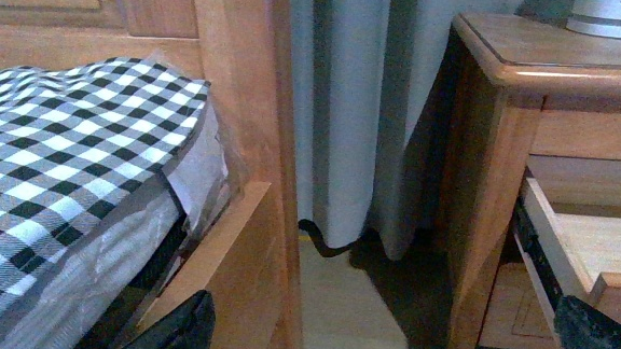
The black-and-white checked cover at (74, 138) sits 230 mm from the gripper's fingertips.
